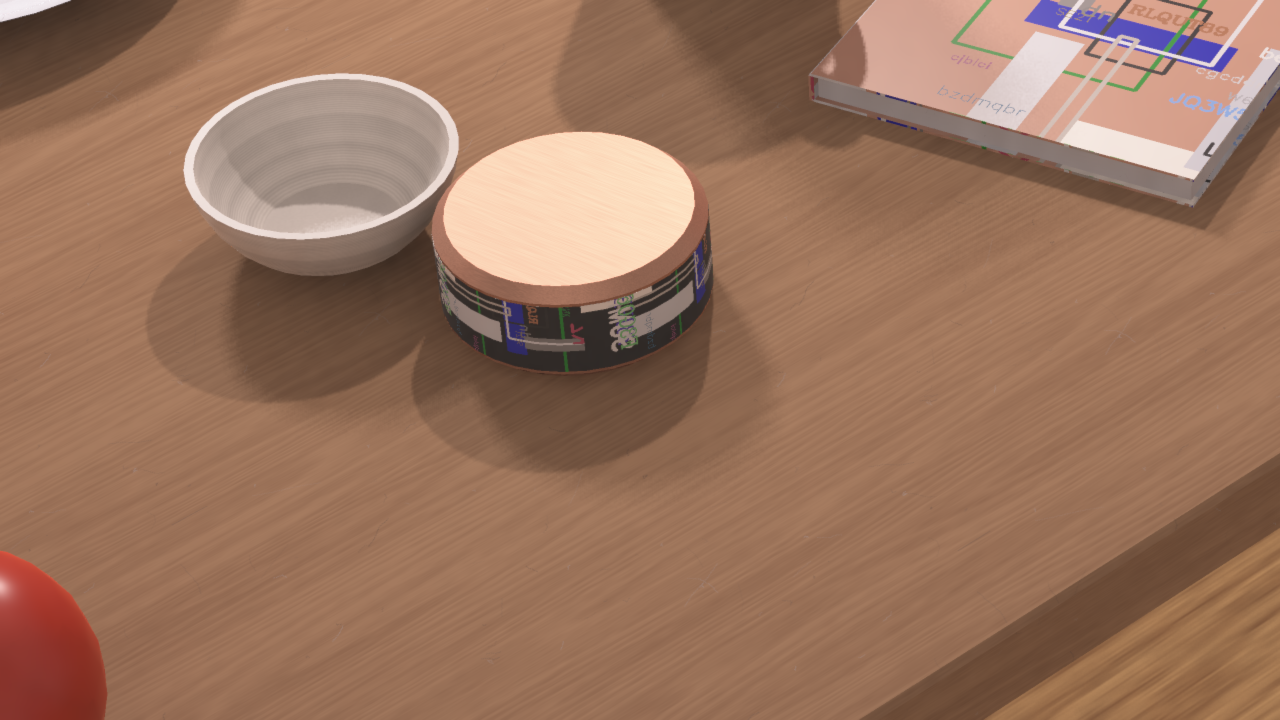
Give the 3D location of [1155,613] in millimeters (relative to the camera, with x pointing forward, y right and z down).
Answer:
(1937, 282, 138)

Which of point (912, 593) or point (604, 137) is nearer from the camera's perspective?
point (912, 593)

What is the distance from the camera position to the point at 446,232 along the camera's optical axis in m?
1.077

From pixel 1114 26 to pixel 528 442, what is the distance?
0.264m

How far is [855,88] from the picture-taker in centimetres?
116.1

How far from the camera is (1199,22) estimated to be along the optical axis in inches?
46.25

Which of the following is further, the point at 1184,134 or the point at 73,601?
the point at 1184,134

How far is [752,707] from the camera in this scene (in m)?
0.963

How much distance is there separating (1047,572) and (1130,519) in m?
0.032

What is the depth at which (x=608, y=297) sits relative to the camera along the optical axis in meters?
1.053

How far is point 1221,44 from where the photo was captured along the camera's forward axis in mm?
1164

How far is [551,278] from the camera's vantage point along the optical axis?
1.056 meters

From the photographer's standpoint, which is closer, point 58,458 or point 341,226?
point 58,458

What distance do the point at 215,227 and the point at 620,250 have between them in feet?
0.431

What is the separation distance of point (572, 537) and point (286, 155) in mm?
200

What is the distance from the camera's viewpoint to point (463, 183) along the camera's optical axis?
1.095 meters

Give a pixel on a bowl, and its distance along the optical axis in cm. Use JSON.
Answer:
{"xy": [323, 171], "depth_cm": 115.3}

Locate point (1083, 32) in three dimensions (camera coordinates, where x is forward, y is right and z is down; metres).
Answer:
(1.175, 0.147, -0.109)
